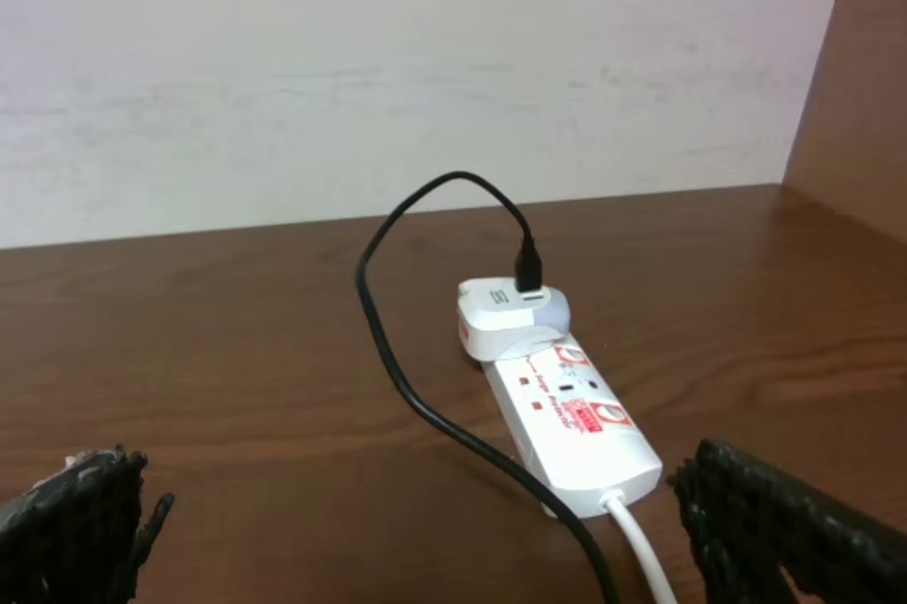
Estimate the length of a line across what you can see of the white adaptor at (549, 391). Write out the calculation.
Physical size ≈ 15.3 cm
Opposite edges: (483, 278), (612, 497)
Apparent size = √((612 - 483)² + (497 - 278)²) = 254 px
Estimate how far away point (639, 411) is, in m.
0.341
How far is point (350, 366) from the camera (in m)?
0.390
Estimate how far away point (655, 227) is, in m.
0.571
